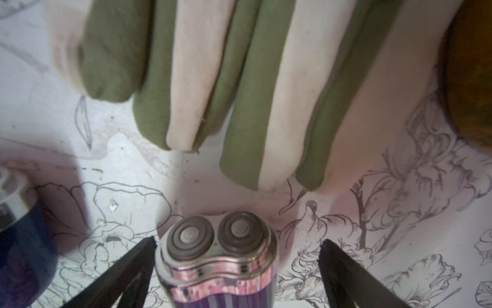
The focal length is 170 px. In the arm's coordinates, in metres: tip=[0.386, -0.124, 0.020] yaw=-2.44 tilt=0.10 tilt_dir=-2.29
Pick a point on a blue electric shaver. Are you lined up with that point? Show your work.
Blue electric shaver: at (217, 256)
Going straight down, the gripper lands at: (236, 232)
Offset right in the image ≈ -0.010 m
Offset up in the image ≈ 0.022 m (measured parallel to the ground, though from here the point appears below the landing spot)
Image right, in the arm's axes = (cos(yaw), sin(yaw)) = (cos(-2.44), sin(-2.44)) = (-0.764, -0.645)
Image up, in the arm's axes = (-sin(yaw), cos(yaw)) = (0.645, -0.764)
Move = offset right × image right + offset up × image up = -0.010 × (-0.764, -0.645) + 0.022 × (0.645, -0.764) = (0.022, -0.010) m
New position = tip + move = (0.386, -0.124) + (0.022, -0.010) = (0.408, -0.134) m
Distance to move = √(0.022² + (-0.010)²) = 0.024 m
Lined up (within 0.02 m)? 0.024 ≥ 0.02, so no
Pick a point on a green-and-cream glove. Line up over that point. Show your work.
Green-and-cream glove: at (186, 79)
Going straight down, the gripper lands at: (236, 232)
Offset right in the image ≈ -0.017 m
Offset up in the image ≈ 0.082 m
Image right, in the arm's axes = (cos(yaw), sin(yaw)) = (cos(-2.44), sin(-2.44)) = (-0.764, -0.645)
Image up, in the arm's axes = (-sin(yaw), cos(yaw)) = (0.645, -0.764)
Move = offset right × image right + offset up × image up = -0.017 × (-0.764, -0.645) + 0.082 × (0.645, -0.764) = (0.066, -0.052) m
New position = tip + move = (0.386, -0.124) + (0.066, -0.052) = (0.452, -0.176) m
Distance to move = √(0.066² + (-0.052)²) = 0.084 m
Lined up before moving (within 0.02 m)? 0.084 ≥ 0.02, so no
